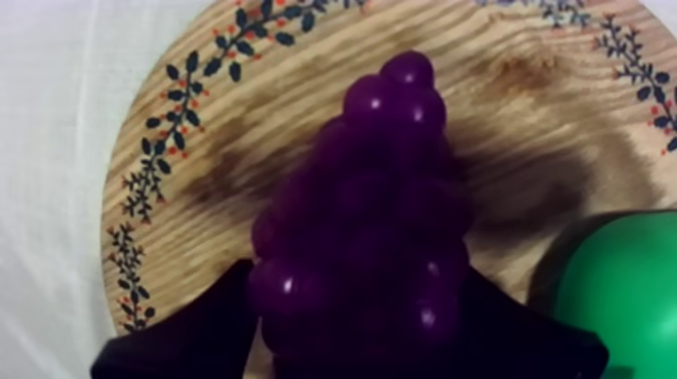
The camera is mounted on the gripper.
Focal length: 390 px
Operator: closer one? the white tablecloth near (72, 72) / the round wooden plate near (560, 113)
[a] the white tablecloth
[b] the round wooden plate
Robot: [b] the round wooden plate
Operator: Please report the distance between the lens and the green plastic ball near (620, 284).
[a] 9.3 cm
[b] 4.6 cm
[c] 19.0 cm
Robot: [a] 9.3 cm
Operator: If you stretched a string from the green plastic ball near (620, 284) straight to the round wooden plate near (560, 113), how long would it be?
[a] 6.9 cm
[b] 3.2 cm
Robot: [a] 6.9 cm
